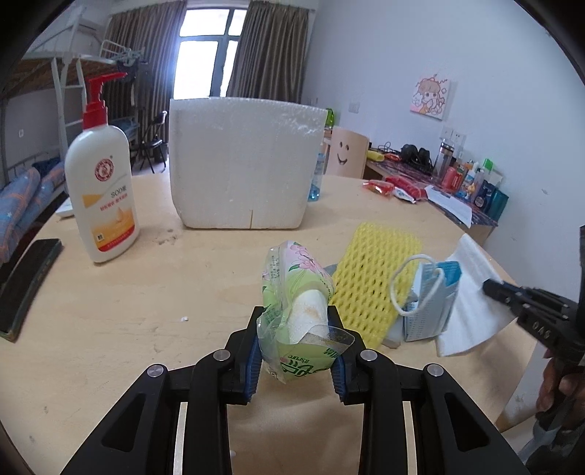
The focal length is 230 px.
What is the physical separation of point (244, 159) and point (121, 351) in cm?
22.0

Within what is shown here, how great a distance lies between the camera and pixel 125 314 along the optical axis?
15.2 cm

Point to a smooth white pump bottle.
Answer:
(104, 190)

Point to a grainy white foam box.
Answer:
[241,164]

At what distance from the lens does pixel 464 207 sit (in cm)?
67.1

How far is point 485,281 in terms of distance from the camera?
17.6 centimetres

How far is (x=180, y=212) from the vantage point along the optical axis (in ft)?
0.80

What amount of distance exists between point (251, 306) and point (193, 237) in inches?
4.89

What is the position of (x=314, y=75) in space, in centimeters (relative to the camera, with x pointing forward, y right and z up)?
(240.3, 28.1, 249.0)

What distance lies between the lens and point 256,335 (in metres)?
0.09

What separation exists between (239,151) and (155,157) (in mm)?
3188

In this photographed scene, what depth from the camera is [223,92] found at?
2677 mm

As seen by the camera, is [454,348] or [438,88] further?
[438,88]

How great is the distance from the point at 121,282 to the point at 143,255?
0.151 ft

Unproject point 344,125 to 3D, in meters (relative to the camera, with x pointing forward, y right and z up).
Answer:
(1.964, 0.505, 1.303)

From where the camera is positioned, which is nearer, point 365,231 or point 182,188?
point 365,231

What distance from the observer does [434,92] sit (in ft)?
3.08

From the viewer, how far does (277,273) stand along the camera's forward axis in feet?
0.39

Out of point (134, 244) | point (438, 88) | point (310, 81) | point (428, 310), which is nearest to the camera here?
point (428, 310)

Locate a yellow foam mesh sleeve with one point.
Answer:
(373, 278)
